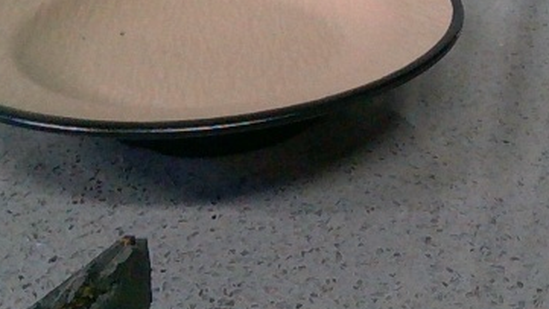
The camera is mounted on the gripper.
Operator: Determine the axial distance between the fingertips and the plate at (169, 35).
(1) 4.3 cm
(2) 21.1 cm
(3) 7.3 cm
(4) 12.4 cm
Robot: (2)
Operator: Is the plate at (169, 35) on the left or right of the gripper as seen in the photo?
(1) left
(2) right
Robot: (1)
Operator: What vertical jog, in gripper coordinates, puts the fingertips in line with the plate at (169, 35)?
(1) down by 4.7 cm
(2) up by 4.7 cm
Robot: (1)
